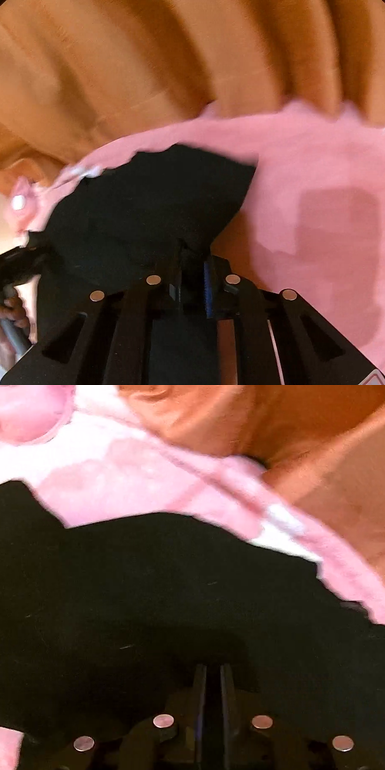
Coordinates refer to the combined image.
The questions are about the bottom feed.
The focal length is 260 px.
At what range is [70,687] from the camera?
0.10 metres

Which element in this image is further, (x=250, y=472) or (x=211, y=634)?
(x=250, y=472)

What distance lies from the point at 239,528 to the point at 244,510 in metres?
0.03

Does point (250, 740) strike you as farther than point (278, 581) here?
No

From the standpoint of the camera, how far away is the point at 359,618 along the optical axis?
221 mm

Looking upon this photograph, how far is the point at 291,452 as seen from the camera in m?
0.26

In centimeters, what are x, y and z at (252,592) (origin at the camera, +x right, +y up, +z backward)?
(4.3, -1.1, -18.1)

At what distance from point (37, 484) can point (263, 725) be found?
198 millimetres

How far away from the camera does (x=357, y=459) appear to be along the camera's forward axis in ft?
0.53

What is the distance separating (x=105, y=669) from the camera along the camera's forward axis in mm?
115

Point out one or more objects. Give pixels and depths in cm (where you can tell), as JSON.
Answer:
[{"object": "black cloth", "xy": [87, 599], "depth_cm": 12.8}, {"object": "pink pillow", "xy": [2, 387]}]

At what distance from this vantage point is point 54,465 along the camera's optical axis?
0.17 metres

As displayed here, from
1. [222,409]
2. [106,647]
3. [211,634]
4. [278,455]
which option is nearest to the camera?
[106,647]

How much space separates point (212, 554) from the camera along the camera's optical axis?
184mm

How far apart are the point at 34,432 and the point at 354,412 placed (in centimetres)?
29.9

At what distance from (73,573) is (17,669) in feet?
0.19

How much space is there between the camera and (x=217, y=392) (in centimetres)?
17.1

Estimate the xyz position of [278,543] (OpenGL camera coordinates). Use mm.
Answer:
(79, 33, -229)
